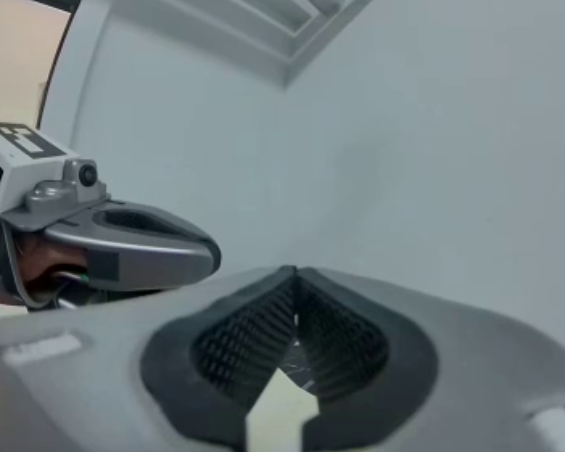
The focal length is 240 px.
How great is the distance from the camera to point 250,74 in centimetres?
103.9

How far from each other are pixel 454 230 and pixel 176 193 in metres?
1.067

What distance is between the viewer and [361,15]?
810mm

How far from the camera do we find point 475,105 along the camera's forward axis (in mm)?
601

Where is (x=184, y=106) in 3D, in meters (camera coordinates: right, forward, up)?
(-0.424, 0.895, 0.479)

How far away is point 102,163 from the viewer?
2.517ft

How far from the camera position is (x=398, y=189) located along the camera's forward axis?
84.2 cm

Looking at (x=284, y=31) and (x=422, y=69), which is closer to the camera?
(x=422, y=69)

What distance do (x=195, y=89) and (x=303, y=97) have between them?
1.787 ft

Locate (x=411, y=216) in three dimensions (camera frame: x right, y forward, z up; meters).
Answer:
(0.459, 0.822, 0.016)

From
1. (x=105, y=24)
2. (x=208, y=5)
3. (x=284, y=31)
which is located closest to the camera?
(x=105, y=24)

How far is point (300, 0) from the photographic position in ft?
3.058

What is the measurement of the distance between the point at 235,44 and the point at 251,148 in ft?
1.759

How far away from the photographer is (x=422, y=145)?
2.479 feet

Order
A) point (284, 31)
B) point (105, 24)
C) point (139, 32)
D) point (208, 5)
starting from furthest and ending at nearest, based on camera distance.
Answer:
point (284, 31), point (208, 5), point (139, 32), point (105, 24)

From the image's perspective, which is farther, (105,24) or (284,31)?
(284,31)

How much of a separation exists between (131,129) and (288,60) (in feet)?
3.053

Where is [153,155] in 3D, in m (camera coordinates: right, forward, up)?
(-0.522, 0.885, 0.259)

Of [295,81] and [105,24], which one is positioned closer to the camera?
[105,24]

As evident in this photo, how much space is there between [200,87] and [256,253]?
901mm

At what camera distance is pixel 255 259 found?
54.39 inches

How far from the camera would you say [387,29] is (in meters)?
0.748

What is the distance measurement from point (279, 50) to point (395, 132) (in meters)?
0.818
